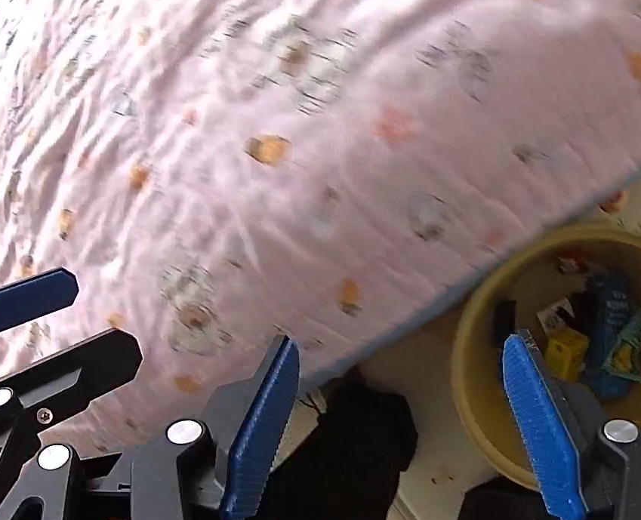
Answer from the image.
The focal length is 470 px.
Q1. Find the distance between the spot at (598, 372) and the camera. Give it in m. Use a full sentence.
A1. In this image, the depth of the spot at (598, 372) is roughly 0.544 meters.

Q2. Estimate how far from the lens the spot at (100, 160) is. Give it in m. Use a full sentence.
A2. The spot at (100, 160) lies at roughly 0.304 meters from the camera.

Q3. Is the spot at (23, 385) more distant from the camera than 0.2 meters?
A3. no

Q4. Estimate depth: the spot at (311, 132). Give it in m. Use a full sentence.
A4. By my estimate, the spot at (311, 132) is 0.226 meters from the camera.

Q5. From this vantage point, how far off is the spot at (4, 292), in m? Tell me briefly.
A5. The spot at (4, 292) is at a depth of 0.171 meters.

